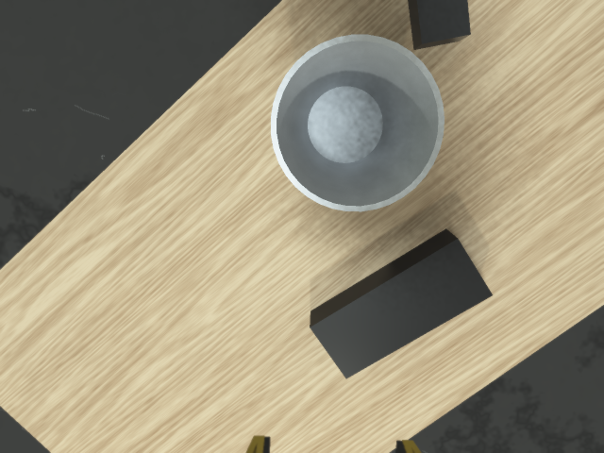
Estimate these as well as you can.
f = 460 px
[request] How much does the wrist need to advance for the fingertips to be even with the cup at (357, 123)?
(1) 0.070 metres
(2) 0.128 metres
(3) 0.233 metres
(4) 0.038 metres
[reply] 3
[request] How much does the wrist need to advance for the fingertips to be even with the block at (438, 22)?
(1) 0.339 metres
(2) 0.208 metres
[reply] 2
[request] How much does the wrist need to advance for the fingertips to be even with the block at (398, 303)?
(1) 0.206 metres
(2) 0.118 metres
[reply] 1
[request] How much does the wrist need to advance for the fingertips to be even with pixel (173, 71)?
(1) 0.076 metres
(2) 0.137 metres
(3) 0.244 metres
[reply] 3
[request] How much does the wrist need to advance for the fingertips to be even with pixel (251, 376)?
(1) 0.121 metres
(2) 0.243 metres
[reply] 2
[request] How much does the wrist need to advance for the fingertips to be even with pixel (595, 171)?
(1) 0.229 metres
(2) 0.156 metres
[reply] 1
